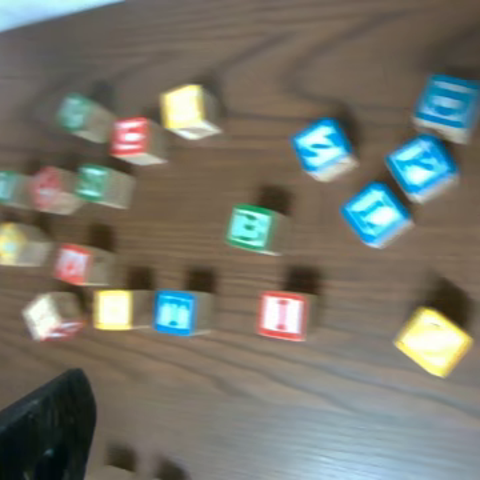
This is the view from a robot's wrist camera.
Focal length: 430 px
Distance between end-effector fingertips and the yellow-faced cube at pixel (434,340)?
Looks like 18 centimeters.

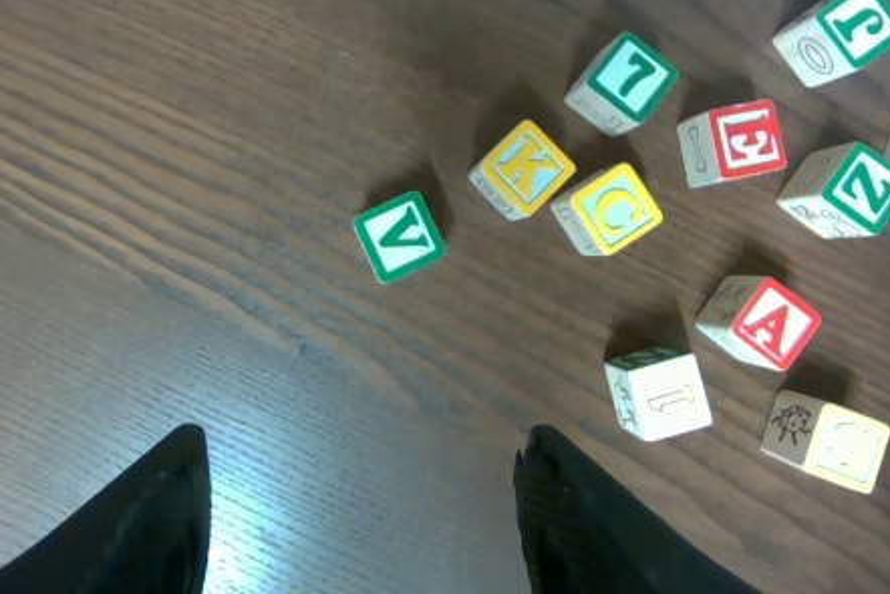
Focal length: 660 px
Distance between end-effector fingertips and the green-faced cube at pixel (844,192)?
Looks like 27 centimeters.

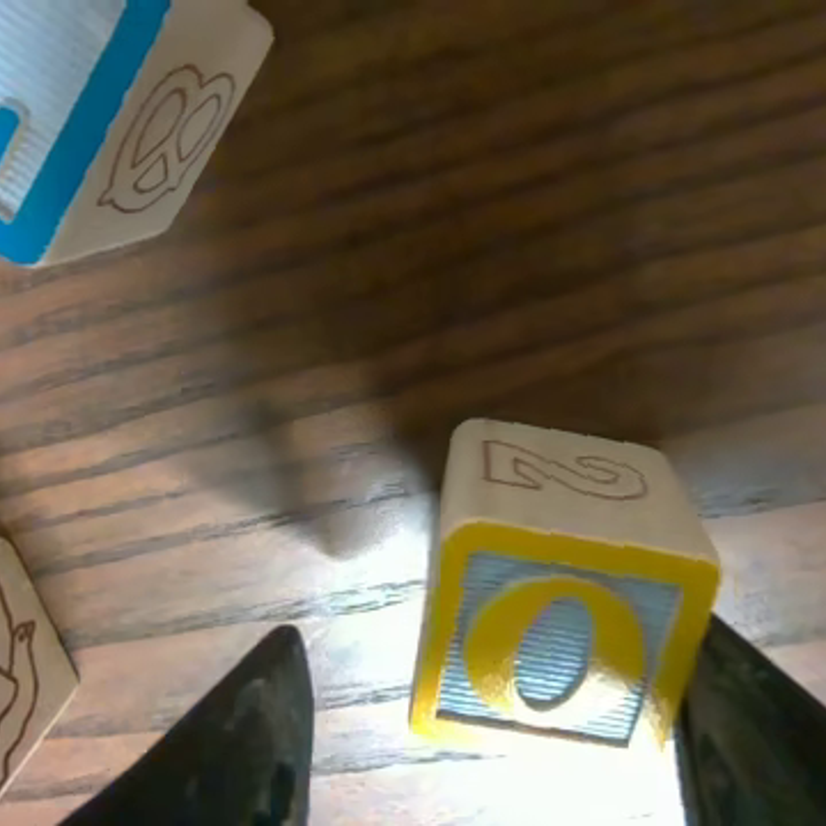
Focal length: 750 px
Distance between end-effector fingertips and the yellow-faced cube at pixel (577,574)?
Looks like 3 centimeters.

